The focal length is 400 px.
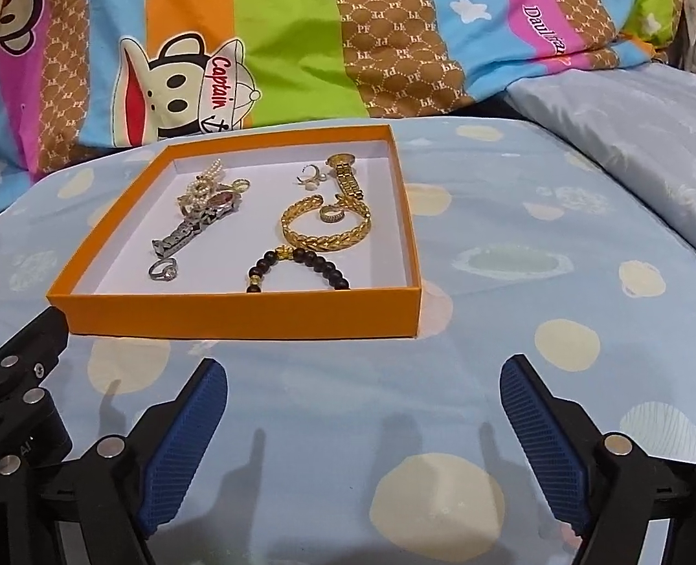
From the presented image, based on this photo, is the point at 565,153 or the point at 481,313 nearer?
the point at 481,313

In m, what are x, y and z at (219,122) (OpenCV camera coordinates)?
(-0.166, -0.202, 0.466)

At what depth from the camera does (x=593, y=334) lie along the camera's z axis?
179 mm

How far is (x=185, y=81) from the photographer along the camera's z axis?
0.46 meters

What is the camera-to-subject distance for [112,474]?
61mm

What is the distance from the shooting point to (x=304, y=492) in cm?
13.5

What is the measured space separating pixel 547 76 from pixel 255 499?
0.58 m

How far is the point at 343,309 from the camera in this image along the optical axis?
180 mm

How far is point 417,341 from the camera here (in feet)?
0.62

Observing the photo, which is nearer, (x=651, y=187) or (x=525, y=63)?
(x=651, y=187)

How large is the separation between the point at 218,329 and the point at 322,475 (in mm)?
89

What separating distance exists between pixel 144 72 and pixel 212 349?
17.40 inches

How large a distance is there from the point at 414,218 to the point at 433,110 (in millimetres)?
281

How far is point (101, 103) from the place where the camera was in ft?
1.50

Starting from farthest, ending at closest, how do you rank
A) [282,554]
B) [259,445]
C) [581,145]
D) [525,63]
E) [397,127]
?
[525,63] > [397,127] > [581,145] > [259,445] > [282,554]

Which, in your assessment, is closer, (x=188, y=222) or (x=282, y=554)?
(x=282, y=554)

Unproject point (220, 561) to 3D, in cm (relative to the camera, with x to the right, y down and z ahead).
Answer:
(-4.7, 10.1, 11.4)

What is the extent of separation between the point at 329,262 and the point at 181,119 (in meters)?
0.37

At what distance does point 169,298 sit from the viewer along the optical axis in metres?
0.18

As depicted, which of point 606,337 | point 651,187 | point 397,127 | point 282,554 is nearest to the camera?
point 282,554

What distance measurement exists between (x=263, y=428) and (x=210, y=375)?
6.8 cm

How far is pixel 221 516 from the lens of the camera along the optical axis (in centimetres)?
12.7

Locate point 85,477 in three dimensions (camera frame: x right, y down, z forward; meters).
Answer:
(-0.050, 0.038, 0.058)
